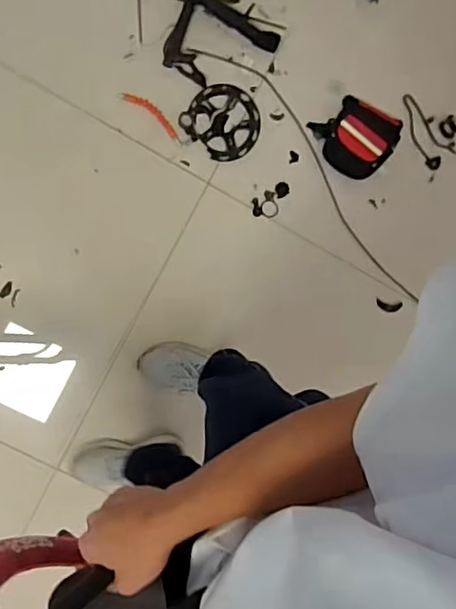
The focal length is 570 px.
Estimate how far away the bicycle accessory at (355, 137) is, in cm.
136.1
